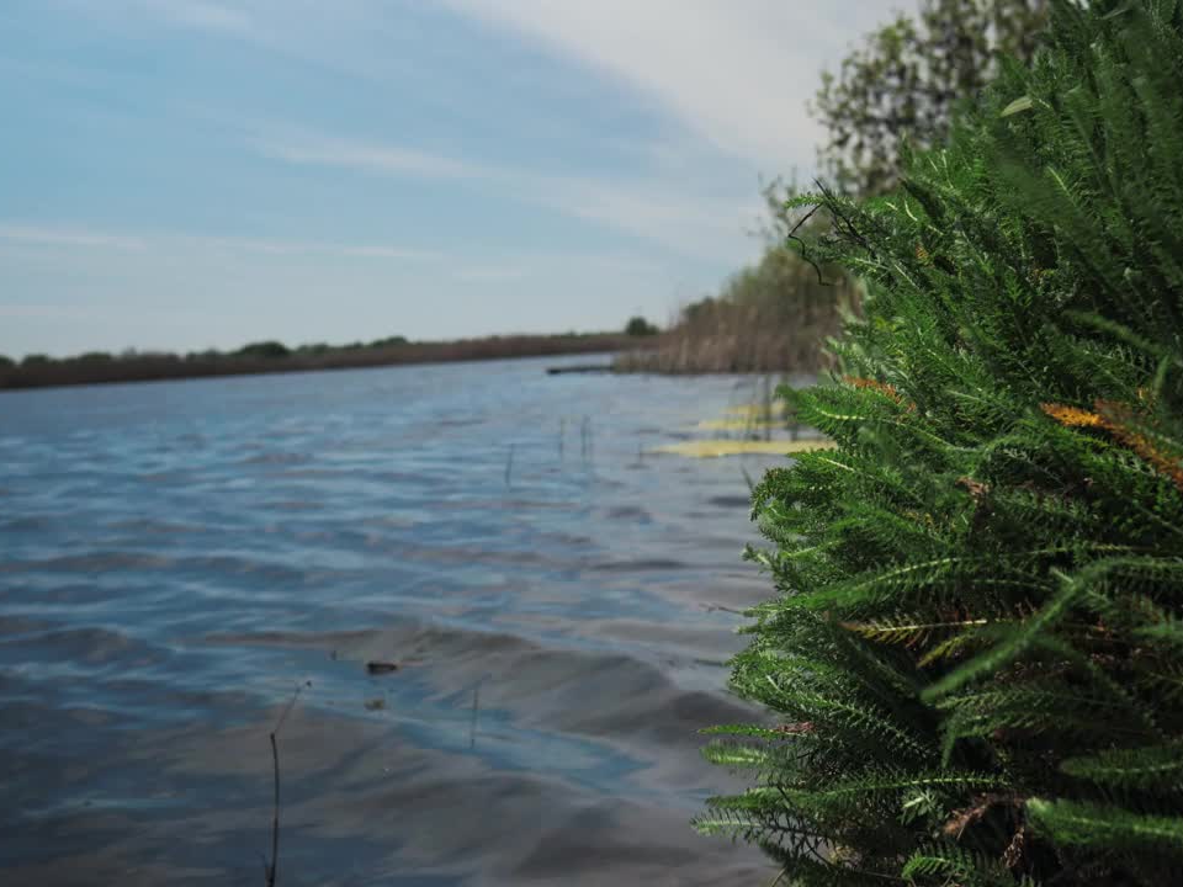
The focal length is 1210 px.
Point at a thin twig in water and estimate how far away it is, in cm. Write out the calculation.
Position in the image: (275, 759)
Opposite edges: (268, 886), (300, 684)
Apparent size = sqrt((300 - 268)**2 + (886 - 684)**2) = 205 px
Physical size ~ 22.0 cm
Depth = focal length * physical size / apparent size = 1210 * 22.0 / 205 = 129.9 cm
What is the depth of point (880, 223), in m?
1.063
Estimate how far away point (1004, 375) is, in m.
0.970
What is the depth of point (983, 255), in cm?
98.7
